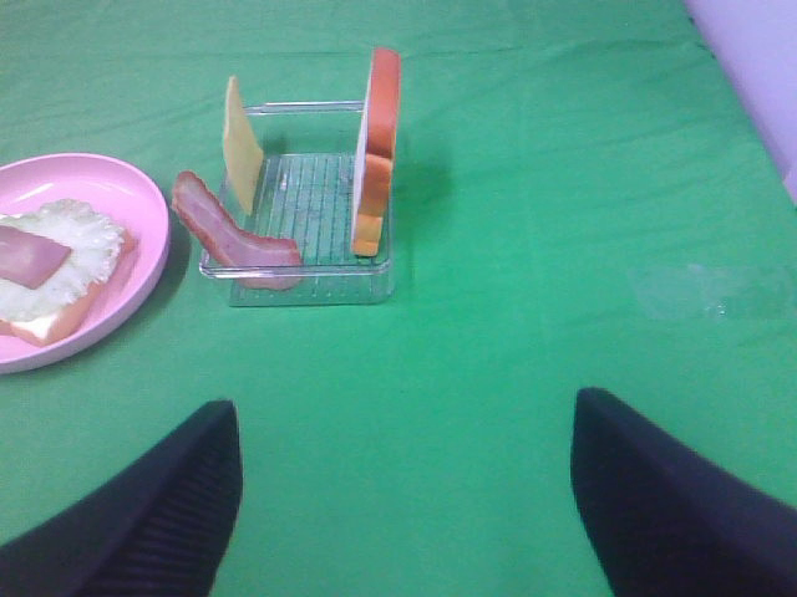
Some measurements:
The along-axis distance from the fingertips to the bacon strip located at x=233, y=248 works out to 33.0 centimetres.
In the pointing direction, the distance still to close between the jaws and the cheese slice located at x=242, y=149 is 42.4 centimetres.
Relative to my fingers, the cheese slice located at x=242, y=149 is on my left.
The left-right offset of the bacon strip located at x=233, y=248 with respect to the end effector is 11.3 centimetres left.
